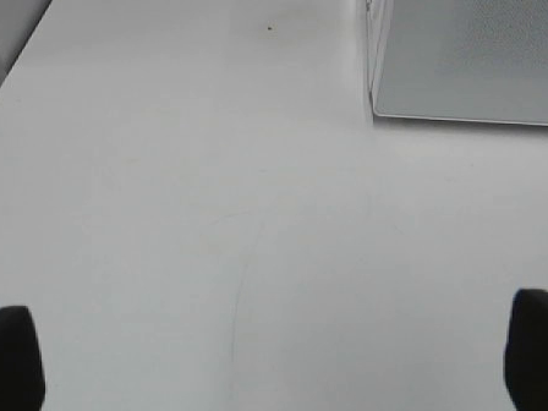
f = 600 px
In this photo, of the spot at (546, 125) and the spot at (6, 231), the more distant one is the spot at (546, 125).
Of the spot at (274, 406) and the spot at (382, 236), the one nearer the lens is the spot at (274, 406).
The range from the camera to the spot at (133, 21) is 65 cm.
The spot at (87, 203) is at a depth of 48 cm.
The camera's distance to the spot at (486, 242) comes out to 45 cm.
